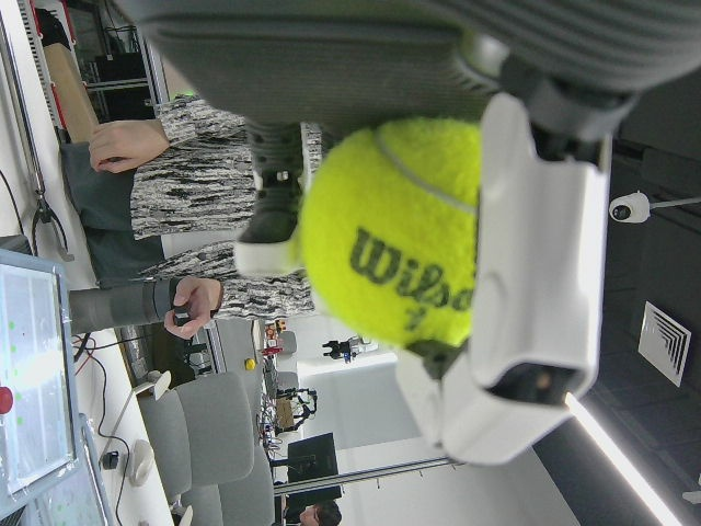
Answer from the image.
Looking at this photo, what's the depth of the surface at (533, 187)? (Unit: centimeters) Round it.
7 cm
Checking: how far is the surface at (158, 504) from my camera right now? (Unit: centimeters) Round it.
110 cm
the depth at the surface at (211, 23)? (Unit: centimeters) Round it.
8 cm
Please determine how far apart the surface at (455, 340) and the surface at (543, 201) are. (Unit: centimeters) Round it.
5 cm
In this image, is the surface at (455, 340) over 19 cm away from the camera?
Nope
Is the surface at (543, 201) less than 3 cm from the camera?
Nope
